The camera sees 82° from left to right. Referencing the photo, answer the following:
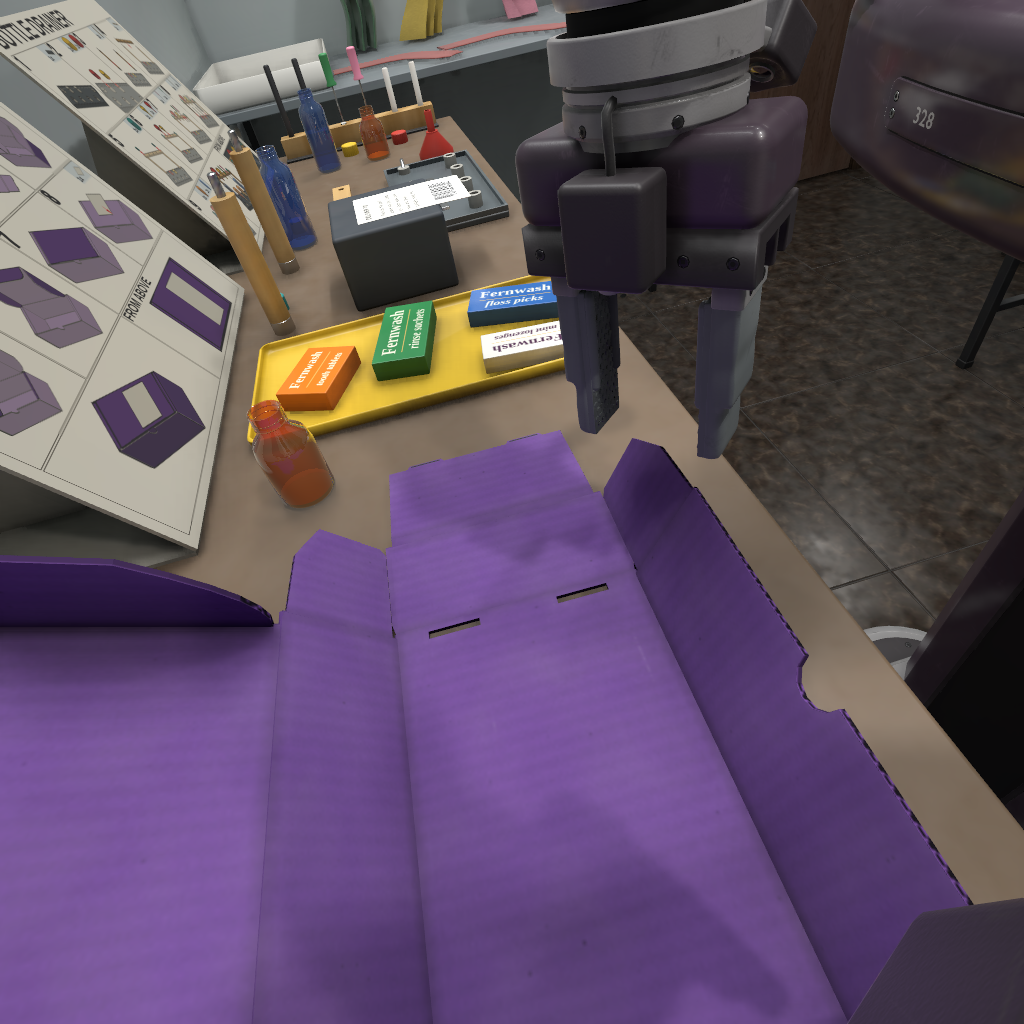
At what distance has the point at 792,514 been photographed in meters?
1.353

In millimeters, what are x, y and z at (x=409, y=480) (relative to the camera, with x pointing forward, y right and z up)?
(411, -72, 22)

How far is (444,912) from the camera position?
0.231 m

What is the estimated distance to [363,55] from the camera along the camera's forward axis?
5.971 ft

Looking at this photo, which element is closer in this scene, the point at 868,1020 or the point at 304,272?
the point at 868,1020

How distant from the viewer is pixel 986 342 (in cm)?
166.6

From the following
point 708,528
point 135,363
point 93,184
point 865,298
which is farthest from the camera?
point 865,298

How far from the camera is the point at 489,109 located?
7.022 feet

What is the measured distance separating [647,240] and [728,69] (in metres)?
0.053

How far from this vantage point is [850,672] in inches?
10.80

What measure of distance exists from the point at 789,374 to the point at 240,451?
1639 millimetres

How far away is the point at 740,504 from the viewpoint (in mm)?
354

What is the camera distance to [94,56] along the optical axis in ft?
2.356

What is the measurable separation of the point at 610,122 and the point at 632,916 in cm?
27.8

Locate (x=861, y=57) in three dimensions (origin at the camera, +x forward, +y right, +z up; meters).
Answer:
(0.315, 0.187, 0.244)

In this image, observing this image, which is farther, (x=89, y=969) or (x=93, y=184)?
(x=93, y=184)

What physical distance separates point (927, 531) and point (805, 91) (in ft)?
6.803

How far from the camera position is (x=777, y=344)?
1811mm

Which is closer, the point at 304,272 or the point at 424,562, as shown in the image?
the point at 424,562

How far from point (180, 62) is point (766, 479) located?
1.845 metres

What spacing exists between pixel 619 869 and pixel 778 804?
0.067m

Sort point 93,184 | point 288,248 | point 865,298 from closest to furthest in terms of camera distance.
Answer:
point 93,184, point 288,248, point 865,298

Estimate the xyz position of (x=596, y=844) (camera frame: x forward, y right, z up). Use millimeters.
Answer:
(239, 34, -135)
